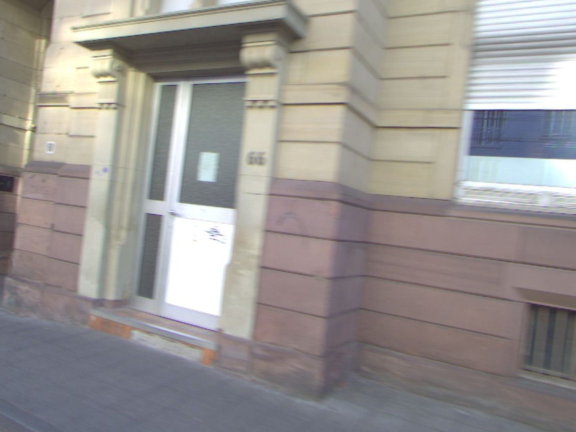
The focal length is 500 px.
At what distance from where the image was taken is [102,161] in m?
5.48

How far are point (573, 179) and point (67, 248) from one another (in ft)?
17.3

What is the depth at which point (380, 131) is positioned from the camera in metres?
5.12

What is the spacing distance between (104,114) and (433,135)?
3.54 m

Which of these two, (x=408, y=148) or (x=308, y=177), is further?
(x=408, y=148)

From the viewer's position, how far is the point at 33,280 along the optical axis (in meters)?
5.90

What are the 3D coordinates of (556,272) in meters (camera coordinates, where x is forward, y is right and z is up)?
(4.31, 2.22, -0.45)

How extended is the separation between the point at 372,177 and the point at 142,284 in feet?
9.33

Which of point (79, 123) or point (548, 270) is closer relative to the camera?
point (548, 270)

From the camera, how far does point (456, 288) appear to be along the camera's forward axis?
4642 millimetres

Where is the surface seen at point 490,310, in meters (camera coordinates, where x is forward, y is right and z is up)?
(4.54, 1.78, -0.80)

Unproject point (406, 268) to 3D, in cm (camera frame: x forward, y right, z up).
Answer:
(485, 112, -48)

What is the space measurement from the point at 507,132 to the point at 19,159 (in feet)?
29.6

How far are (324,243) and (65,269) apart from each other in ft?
10.7

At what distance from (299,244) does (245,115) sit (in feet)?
4.73

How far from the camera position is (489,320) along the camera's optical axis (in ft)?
14.8

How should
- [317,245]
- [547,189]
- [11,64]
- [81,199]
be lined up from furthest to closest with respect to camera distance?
[11,64] → [81,199] → [547,189] → [317,245]

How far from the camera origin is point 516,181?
4802 millimetres

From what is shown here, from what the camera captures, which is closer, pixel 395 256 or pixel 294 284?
pixel 294 284

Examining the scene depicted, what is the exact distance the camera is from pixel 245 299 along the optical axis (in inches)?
179

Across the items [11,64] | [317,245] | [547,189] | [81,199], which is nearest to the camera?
[317,245]

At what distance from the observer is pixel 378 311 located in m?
4.95

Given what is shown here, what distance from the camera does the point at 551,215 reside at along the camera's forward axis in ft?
14.9
